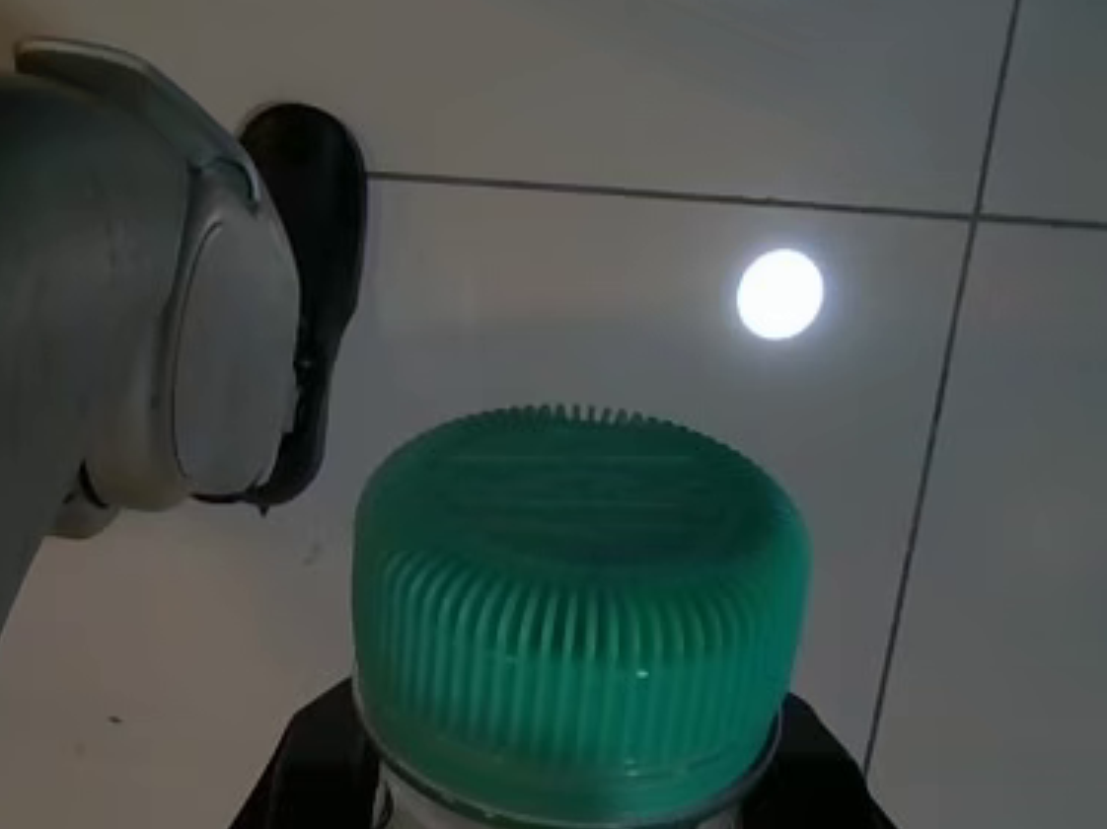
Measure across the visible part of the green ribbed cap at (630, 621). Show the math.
True size ≈ 2.8 cm
Endpoints: (356, 621), (800, 621)
Size in the image = 800 - 356 = 444 px
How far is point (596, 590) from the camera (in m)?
0.067
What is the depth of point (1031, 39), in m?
0.561
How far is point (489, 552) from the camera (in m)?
0.069
